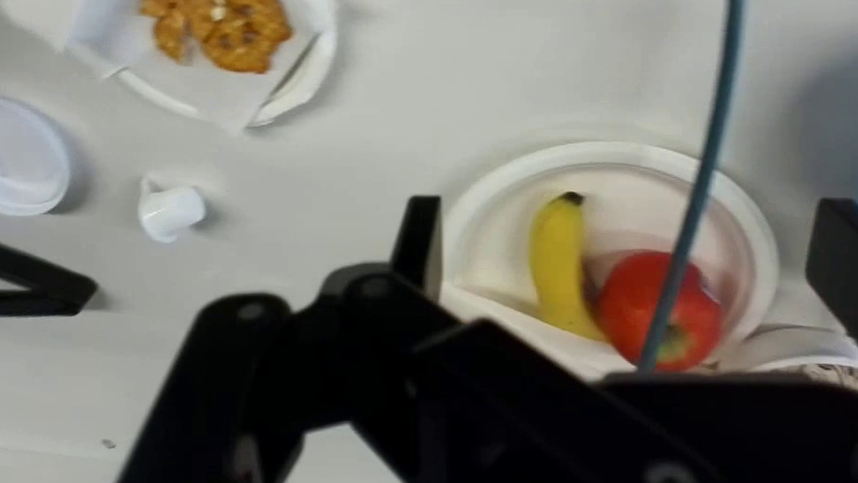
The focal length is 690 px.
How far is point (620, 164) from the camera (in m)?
0.412
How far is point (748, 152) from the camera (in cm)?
41.1
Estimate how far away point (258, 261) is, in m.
0.504
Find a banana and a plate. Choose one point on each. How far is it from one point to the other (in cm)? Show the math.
Banana: pixel (555, 235), depth ≈ 42.6 cm
Plate: pixel (298, 90), depth ≈ 40.8 cm
Offset across the image ≈ 17.8 cm
Depth offset = 42.6 − 40.8 = 1.8 cm
Total distance = √(offset across the image² + depth offset²) = √(17.8² + 1.8²) = 17.9 cm
